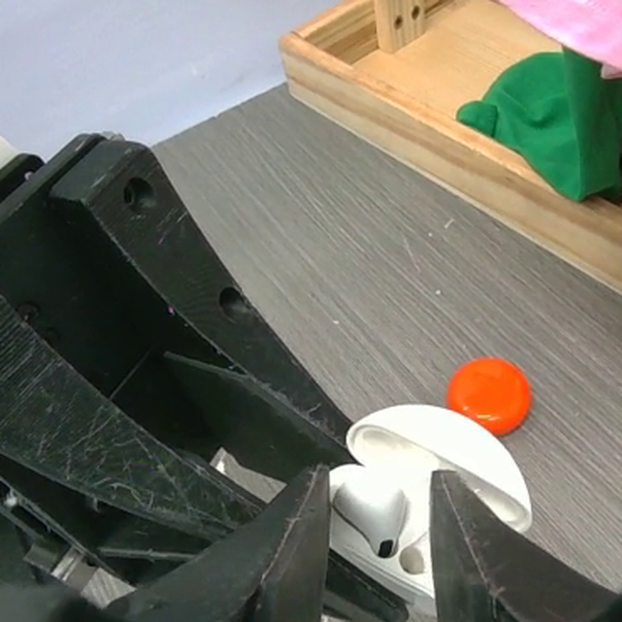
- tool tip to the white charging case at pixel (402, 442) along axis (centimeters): 1
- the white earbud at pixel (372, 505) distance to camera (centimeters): 15
